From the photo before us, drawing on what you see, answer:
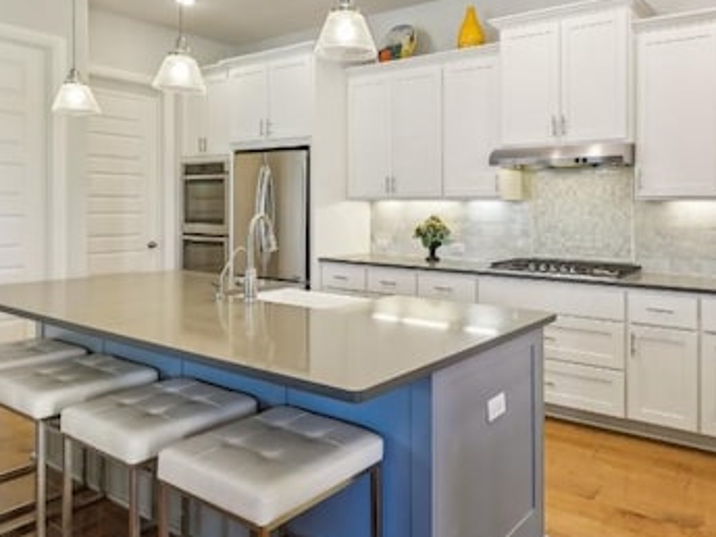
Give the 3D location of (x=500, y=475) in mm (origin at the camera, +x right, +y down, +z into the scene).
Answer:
(492, 692, 2043)

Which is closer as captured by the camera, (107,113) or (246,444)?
(246,444)

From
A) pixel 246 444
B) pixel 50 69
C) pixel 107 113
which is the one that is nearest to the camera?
pixel 246 444

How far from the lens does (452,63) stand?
4.17 meters

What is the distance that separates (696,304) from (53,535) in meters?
3.11

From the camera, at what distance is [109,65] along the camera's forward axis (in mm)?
5175

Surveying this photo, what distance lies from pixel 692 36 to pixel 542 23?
907 millimetres

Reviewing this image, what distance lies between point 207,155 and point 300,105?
1.24 meters

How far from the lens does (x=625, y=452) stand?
3147mm

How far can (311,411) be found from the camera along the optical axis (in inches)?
80.3

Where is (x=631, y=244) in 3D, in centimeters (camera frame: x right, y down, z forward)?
(179, -16, 370)

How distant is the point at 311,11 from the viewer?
16.2ft

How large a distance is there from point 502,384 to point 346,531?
678mm

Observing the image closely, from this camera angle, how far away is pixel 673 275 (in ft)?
11.2

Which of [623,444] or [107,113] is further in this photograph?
[107,113]

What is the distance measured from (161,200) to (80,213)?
1.11m

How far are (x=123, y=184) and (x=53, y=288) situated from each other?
256 centimetres

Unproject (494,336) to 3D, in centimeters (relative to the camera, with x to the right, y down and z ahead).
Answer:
(43, 20, 183)

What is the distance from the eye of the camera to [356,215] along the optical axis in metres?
5.07

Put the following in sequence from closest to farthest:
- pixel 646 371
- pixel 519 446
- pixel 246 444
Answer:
1. pixel 246 444
2. pixel 519 446
3. pixel 646 371

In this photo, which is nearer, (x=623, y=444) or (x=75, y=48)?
(x=623, y=444)

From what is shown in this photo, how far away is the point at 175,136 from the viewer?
5.72m

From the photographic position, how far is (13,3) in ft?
13.8
